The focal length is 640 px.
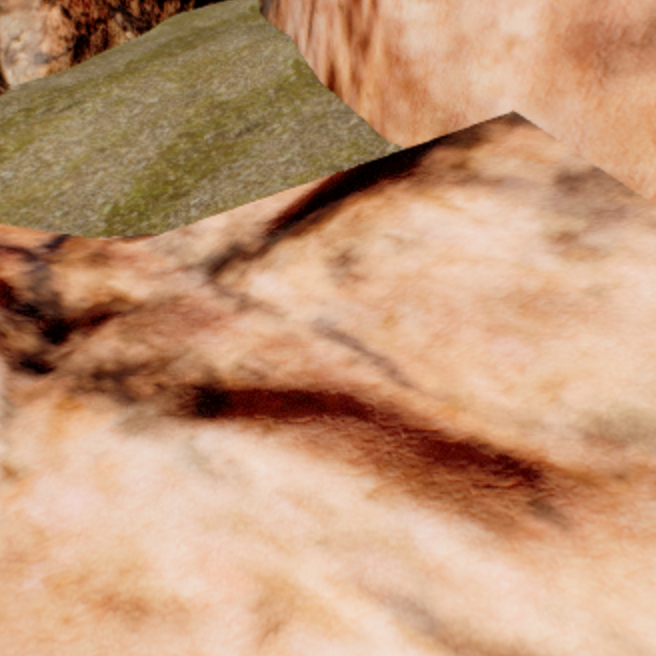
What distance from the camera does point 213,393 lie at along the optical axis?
329 cm

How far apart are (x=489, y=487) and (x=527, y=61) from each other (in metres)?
2.85

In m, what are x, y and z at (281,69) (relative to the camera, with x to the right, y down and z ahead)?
(-0.60, -3.30, 7.66)

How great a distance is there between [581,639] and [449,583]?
42 cm

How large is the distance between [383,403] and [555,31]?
2.64m

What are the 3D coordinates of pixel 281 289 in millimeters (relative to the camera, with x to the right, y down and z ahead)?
(-299, -257, 3877)

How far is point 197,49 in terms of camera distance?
906 centimetres

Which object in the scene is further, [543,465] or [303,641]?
[543,465]

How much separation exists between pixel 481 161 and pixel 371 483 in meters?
2.29

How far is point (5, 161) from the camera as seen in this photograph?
24.1ft

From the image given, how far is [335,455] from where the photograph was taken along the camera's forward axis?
2968mm

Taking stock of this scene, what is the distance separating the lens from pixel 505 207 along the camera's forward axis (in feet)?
12.7

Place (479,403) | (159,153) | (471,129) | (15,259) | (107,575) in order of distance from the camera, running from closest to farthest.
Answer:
(107,575) < (479,403) < (15,259) < (471,129) < (159,153)

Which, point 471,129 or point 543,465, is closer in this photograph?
point 543,465

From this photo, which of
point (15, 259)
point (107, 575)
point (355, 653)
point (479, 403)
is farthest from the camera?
point (15, 259)

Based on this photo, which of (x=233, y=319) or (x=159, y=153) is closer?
(x=233, y=319)

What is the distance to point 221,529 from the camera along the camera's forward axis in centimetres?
272

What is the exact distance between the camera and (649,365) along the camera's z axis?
3.13 meters

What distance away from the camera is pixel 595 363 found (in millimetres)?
3186

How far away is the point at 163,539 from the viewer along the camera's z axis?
2695 millimetres

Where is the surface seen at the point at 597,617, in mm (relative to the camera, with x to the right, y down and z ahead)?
(864, 916, 2432)

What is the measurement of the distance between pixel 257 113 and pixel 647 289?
15.9 feet

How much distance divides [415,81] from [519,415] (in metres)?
3.23
